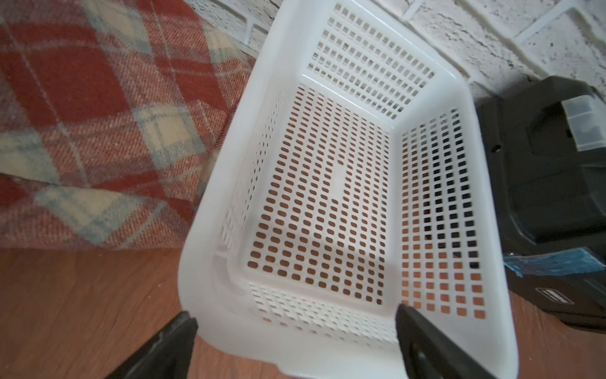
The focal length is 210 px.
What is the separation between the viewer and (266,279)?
7.99 inches

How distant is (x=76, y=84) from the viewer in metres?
0.131

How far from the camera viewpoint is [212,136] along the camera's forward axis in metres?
0.183

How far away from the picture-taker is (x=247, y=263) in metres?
0.202

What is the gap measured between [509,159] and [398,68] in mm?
171

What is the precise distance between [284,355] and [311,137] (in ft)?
0.740

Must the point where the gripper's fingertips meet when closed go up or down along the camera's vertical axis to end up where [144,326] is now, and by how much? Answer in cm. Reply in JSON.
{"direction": "down", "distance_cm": 5.0}

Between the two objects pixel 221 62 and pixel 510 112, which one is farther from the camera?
pixel 510 112

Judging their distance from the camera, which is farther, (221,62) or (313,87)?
(313,87)

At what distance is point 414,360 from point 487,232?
7.01 inches

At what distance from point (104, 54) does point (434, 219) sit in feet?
1.065

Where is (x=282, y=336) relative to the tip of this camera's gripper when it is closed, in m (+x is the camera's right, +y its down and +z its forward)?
(-0.009, 0.022, 0.018)

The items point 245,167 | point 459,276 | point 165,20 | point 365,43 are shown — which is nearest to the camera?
point 245,167

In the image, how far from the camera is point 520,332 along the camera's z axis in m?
0.337

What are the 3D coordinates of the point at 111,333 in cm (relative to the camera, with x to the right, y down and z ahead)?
(-14.3, 10.1, 16.1)

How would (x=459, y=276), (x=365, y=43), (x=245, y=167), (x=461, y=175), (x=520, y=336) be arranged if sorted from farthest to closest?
(x=520, y=336)
(x=365, y=43)
(x=461, y=175)
(x=459, y=276)
(x=245, y=167)

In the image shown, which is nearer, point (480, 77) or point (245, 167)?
point (245, 167)

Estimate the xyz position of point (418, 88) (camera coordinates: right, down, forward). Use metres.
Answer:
(0.167, -0.137, 0.297)

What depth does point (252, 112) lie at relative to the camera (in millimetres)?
141

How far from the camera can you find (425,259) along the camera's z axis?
237mm

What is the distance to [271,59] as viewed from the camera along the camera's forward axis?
15.7 cm

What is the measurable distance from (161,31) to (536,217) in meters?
0.390

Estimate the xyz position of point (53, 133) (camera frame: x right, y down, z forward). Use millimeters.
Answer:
(-148, -33, 127)

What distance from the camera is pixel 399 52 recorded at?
0.882 ft

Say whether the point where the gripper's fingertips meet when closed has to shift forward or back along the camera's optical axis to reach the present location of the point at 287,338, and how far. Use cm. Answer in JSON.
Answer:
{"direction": "forward", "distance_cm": 1.9}

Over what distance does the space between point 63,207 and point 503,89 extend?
0.496 m

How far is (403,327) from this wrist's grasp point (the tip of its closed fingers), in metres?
0.044
